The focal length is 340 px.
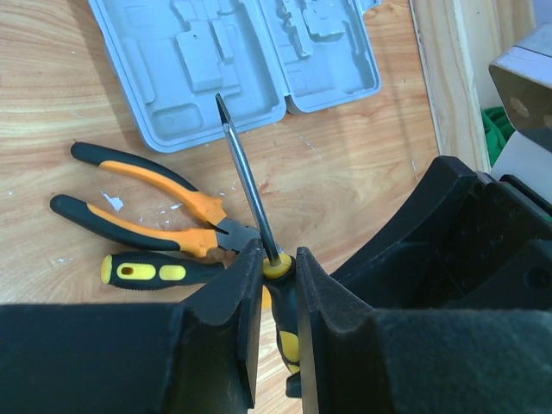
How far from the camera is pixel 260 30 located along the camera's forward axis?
0.906ft

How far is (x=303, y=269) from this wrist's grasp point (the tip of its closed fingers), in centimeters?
4.1

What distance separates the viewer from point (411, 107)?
0.413 metres

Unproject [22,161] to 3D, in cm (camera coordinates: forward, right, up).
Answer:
(20.2, -15.7, 2.9)

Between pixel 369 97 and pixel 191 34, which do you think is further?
pixel 369 97

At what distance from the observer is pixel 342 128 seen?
347mm

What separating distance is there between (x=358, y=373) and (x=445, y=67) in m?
0.457

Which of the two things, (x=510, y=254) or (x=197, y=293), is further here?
(x=510, y=254)

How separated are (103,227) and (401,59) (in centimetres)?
38.0

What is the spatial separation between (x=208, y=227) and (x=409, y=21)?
372 millimetres

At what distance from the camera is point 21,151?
0.662 ft

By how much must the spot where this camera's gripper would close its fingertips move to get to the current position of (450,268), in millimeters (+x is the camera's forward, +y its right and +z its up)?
(13, 83, -10)

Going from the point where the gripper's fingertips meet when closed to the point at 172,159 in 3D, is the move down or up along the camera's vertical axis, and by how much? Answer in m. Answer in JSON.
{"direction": "up", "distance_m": 0.056}

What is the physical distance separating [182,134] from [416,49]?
0.339 m

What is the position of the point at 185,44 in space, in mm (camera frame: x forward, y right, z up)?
(243, -69, 121)

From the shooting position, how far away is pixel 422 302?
0.184 meters

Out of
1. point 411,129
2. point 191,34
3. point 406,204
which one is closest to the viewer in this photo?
point 406,204

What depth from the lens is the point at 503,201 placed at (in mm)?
138

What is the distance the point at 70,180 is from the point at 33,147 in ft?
0.091

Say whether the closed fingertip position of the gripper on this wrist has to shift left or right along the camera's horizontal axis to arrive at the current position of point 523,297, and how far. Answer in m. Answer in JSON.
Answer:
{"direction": "right", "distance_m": 0.081}

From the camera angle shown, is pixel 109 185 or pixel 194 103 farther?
pixel 194 103

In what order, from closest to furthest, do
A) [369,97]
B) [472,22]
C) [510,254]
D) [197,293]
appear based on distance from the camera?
[197,293], [510,254], [369,97], [472,22]

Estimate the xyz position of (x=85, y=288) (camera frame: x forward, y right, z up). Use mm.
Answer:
(215, -126, -51)

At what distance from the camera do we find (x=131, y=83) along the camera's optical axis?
0.214 metres

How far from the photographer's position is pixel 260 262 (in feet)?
0.398

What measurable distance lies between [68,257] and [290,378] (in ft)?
0.513

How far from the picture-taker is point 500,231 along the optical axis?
0.137m
